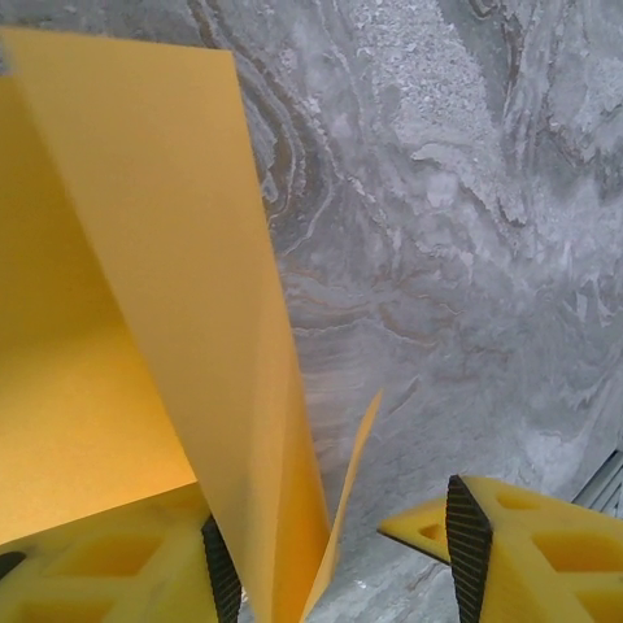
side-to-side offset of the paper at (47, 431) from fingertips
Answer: 6.9 centimetres left
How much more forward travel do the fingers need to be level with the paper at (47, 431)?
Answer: approx. 2.3 centimetres
